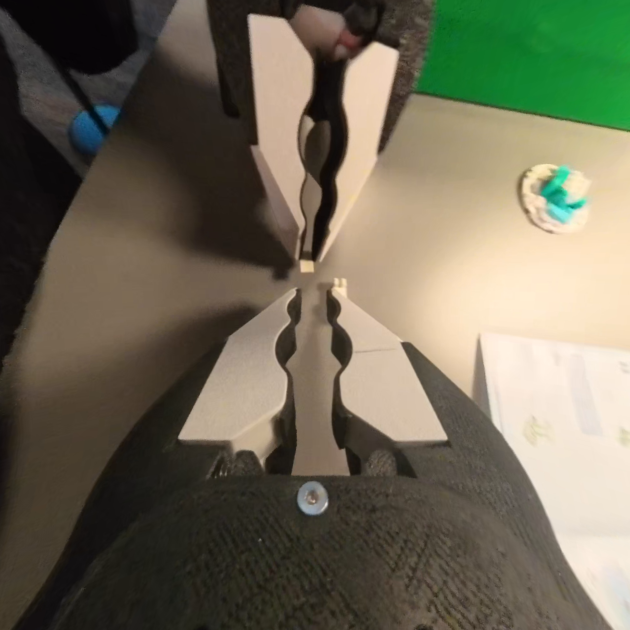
depth reading for the spot at (349,455):
16cm.
sensor-to-spot at (587,239) distance:
23cm.
camera-nearest of the spot at (255,534) and the spot at (574,11):
The spot at (255,534).
camera-to-spot at (594,61) distance:
19cm.
